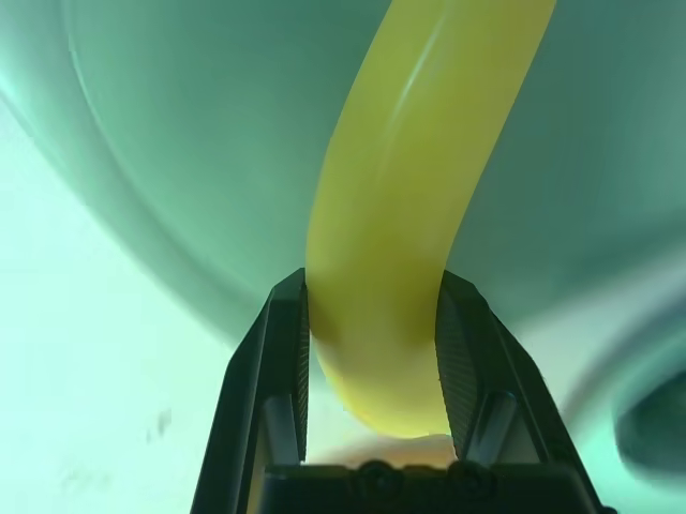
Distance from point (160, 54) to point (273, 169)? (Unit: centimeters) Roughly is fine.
5 centimeters.

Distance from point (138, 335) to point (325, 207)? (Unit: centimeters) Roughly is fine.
11 centimeters.

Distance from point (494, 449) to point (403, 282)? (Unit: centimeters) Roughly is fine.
4 centimeters.

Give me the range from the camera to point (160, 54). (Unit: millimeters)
118 millimeters.

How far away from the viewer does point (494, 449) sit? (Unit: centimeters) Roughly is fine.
9 centimeters.

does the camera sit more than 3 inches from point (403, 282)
Yep.

